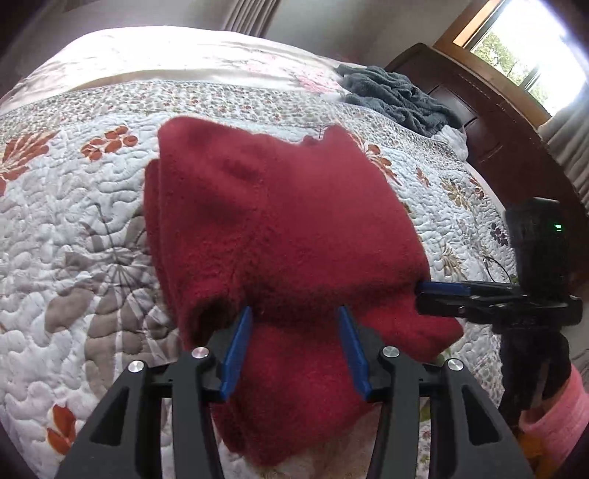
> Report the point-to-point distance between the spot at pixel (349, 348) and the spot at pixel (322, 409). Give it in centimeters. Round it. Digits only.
6
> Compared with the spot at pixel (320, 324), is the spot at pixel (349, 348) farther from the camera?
No.
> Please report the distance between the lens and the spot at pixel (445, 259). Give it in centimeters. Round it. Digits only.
31
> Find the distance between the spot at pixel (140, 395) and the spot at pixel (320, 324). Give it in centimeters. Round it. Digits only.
11
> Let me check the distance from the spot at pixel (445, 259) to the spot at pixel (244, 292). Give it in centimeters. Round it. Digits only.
34
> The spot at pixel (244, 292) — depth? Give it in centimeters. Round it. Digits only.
12
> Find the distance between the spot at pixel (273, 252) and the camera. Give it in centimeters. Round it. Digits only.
14
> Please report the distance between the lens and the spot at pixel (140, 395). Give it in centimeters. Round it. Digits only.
5
